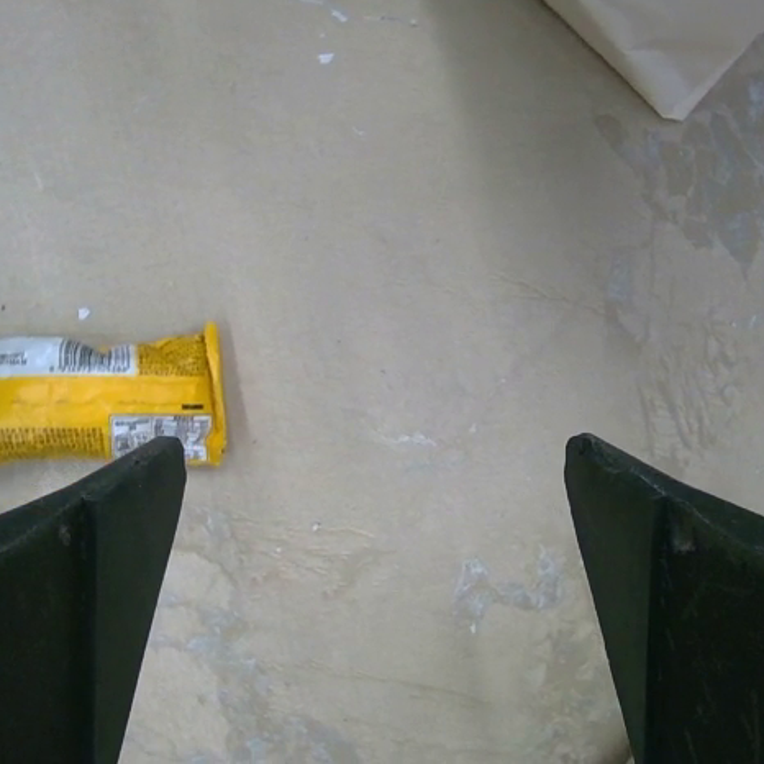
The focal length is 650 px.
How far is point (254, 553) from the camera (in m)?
0.302
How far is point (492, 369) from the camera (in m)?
0.322
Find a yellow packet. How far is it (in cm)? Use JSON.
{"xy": [0, 399], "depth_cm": 25.6}
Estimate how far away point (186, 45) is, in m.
0.295
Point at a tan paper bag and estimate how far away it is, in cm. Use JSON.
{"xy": [671, 33], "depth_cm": 28.1}
